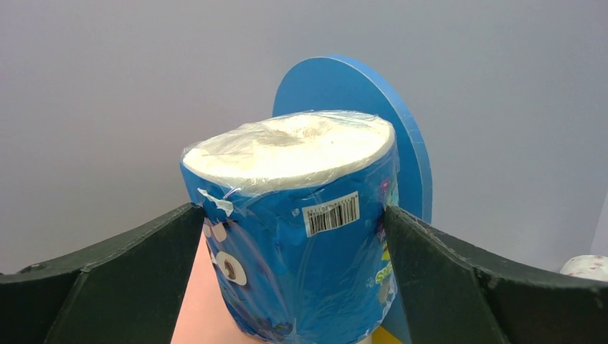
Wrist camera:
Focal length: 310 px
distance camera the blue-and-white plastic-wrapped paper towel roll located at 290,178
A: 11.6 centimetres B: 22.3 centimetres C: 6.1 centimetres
A: 11.6 centimetres
